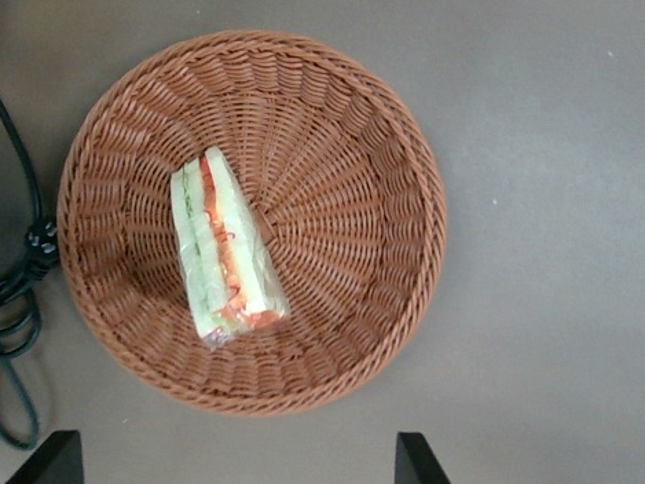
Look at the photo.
Depth reading at the surface at (376, 114)? 394mm
Work out how far the surface at (326, 319) is from the camera's viewpoint. 455mm
Depth to the surface at (509, 329), please. 476mm
